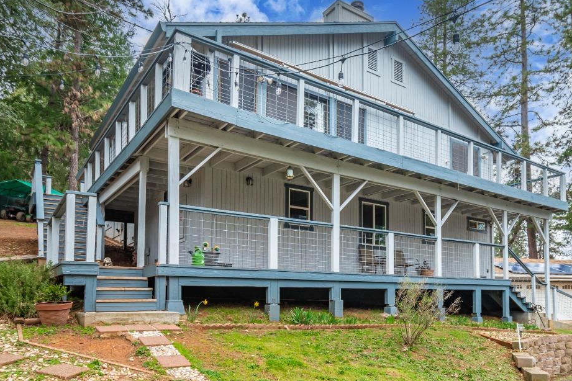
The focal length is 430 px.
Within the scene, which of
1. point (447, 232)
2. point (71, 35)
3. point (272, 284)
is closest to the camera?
point (272, 284)

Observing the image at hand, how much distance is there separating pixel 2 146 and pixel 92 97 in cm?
706

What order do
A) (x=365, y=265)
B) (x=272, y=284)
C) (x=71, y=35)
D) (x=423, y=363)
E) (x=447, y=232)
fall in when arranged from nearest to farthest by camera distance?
(x=423, y=363) < (x=272, y=284) < (x=365, y=265) < (x=447, y=232) < (x=71, y=35)

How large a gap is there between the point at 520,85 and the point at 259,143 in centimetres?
1952

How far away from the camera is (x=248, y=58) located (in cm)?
840

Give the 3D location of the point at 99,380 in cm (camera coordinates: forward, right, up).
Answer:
(478, -195, -202)

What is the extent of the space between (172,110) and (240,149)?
1.56m

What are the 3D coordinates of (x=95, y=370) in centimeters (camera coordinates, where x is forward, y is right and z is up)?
(502, -209, -201)

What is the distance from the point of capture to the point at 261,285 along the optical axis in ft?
27.9

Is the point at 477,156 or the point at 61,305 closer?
the point at 61,305

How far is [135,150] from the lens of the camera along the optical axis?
9802 mm

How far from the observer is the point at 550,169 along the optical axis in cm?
1431

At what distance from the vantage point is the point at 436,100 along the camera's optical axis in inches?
591

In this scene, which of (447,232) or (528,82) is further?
(528,82)

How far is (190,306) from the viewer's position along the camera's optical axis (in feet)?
28.5

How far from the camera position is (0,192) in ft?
87.2

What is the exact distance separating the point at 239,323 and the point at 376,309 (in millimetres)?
4638

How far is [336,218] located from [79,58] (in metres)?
19.7

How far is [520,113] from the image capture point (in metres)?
23.0

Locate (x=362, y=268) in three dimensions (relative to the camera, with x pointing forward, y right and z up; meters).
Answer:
(11.90, 2.17, -2.18)

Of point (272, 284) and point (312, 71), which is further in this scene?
point (312, 71)

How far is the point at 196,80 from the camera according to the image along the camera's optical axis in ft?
31.4

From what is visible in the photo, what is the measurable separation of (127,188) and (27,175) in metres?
24.0
